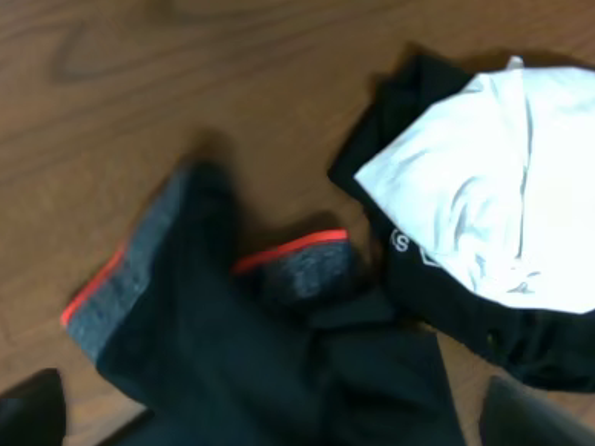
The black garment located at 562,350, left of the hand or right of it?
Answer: Right
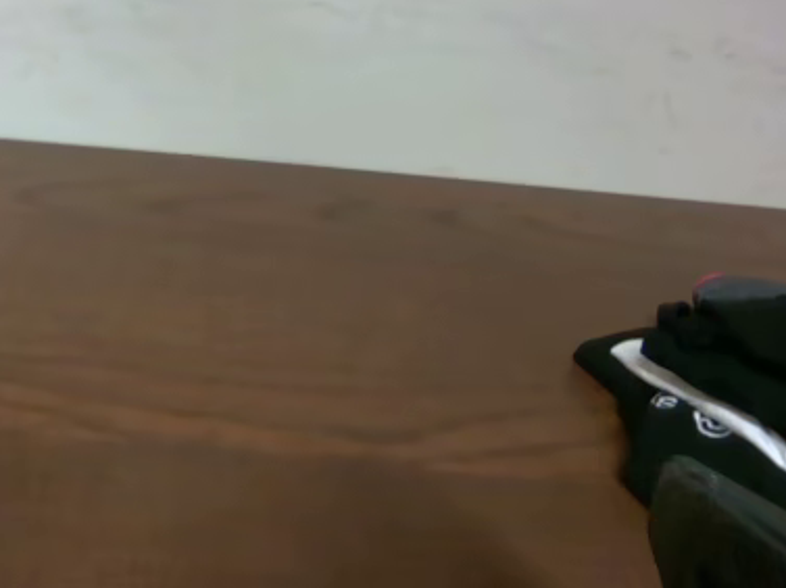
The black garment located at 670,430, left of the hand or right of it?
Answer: Right
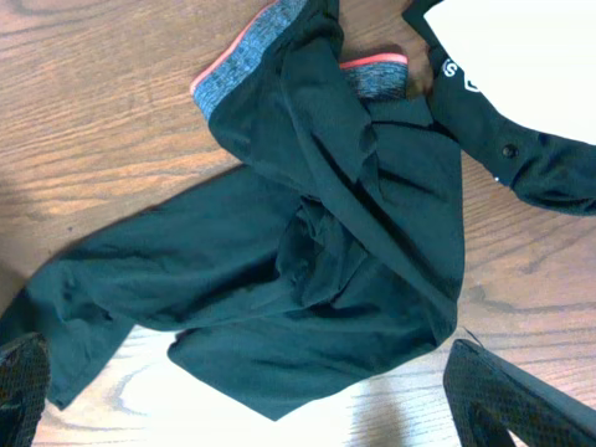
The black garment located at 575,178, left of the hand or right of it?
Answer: Right
